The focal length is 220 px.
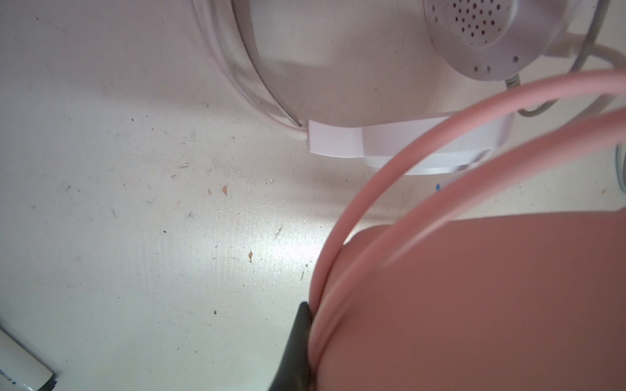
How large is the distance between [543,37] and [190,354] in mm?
356

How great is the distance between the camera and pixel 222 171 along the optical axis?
0.182 metres

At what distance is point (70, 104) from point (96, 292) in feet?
0.460

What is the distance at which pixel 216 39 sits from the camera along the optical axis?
155 millimetres

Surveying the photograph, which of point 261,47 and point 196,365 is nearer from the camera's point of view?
point 261,47

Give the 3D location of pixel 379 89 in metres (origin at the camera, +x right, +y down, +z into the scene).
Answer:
(0.057, -0.085, 0.194)

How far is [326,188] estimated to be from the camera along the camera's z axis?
0.207m

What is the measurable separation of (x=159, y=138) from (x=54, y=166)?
0.071 metres

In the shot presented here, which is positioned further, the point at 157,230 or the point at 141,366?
the point at 141,366

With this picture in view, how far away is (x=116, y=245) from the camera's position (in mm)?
178

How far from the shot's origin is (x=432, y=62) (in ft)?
0.652

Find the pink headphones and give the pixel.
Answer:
[475, 305]

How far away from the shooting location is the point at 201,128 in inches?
6.70

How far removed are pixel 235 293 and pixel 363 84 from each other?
217 mm

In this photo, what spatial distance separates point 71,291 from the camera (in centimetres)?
17.9

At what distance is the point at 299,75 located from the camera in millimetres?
177

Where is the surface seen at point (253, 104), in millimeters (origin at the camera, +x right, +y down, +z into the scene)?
(-48, -65, 173)

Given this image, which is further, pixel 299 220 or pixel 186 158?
pixel 299 220
